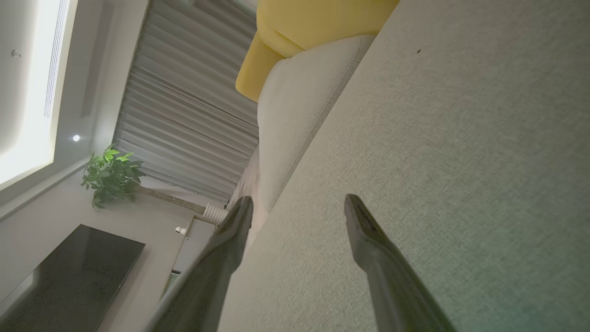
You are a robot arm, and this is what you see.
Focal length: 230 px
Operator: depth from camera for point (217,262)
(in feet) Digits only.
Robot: 0.2
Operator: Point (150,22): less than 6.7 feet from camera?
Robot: no
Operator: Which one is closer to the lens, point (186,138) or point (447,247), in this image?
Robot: point (447,247)
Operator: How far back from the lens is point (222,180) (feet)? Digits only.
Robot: 13.5
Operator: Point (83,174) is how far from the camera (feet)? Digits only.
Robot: 10.2
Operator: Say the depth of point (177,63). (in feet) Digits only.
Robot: 10.5
